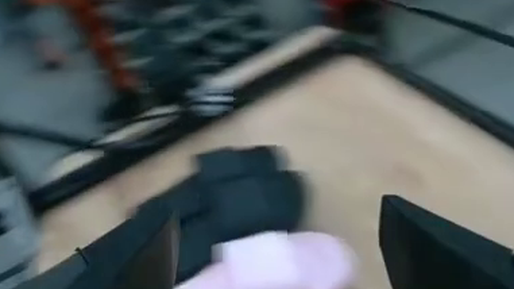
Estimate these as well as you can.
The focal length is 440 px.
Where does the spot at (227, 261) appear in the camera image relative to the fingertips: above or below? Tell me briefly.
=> The spot at (227, 261) appears below the fingertips in the camera image.
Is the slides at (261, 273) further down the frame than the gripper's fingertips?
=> Yes.
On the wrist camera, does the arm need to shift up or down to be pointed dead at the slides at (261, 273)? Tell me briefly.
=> Down from the camera's view.
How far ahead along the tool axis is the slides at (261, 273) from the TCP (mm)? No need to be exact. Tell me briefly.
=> About 262 millimetres along the axis.
